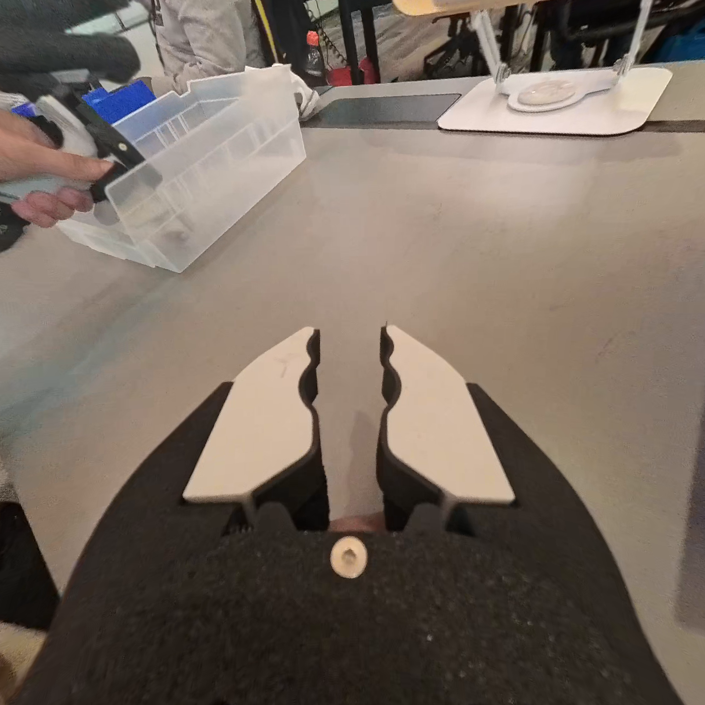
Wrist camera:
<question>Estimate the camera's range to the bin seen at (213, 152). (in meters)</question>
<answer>~0.323 metres.</answer>
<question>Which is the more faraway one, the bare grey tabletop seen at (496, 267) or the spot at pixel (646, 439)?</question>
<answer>The bare grey tabletop seen at (496, 267).</answer>
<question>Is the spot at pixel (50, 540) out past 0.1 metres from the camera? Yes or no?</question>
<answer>Yes.</answer>
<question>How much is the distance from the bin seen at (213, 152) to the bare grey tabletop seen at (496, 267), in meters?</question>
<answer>~0.318 metres.</answer>
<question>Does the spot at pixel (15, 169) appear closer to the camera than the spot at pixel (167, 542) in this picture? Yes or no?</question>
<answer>No.</answer>
